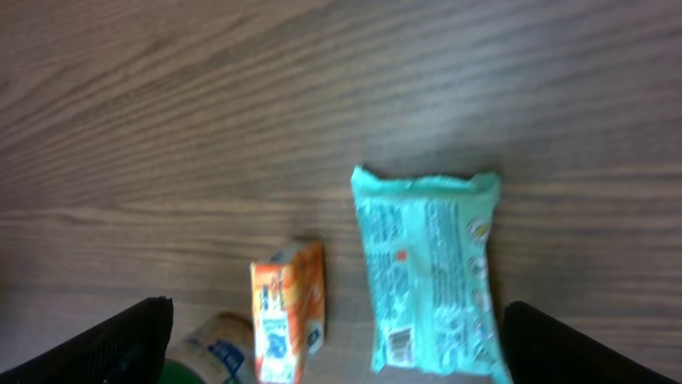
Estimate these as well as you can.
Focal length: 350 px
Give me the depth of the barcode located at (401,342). 19.9 cm.
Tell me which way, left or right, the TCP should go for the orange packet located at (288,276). Left.
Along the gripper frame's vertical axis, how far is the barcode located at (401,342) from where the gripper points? Down: 9.2 cm.
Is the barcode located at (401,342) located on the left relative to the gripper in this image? No.
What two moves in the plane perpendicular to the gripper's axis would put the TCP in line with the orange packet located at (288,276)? Left: 2.7 cm; down: 4.9 cm.
